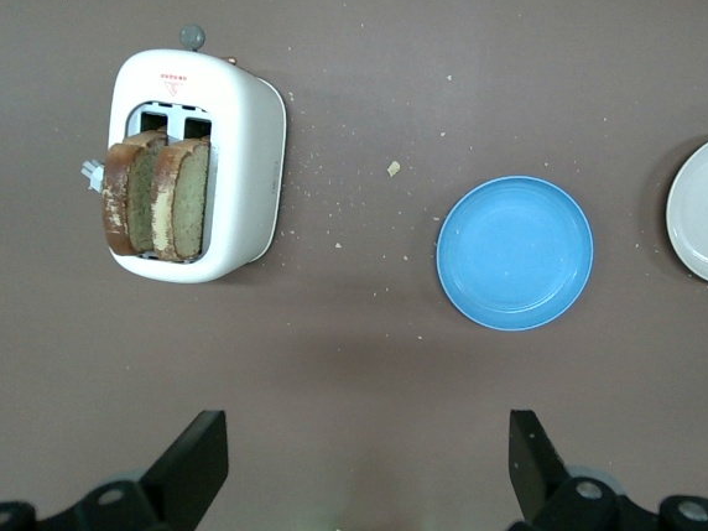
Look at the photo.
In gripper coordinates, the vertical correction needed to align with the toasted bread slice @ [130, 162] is 105 mm up.
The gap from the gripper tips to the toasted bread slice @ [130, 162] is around 335 mm.
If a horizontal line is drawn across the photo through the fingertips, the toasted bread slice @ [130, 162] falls above it.
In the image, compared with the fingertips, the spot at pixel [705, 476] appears lower.
